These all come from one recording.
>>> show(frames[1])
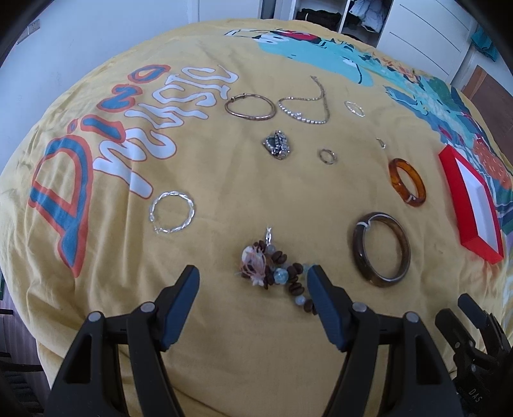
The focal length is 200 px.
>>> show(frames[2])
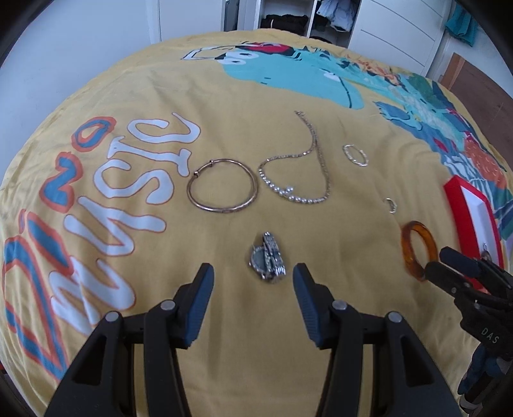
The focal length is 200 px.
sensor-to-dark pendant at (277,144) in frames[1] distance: 204 mm.
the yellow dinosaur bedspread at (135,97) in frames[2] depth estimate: 258 mm.
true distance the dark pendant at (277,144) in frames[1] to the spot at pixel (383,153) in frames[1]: 158 mm.
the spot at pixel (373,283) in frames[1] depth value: 144 mm.
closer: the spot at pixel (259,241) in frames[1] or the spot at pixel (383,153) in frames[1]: The spot at pixel (259,241) in frames[1].
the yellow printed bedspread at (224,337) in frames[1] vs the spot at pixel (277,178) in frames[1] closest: The yellow printed bedspread at (224,337) in frames[1].
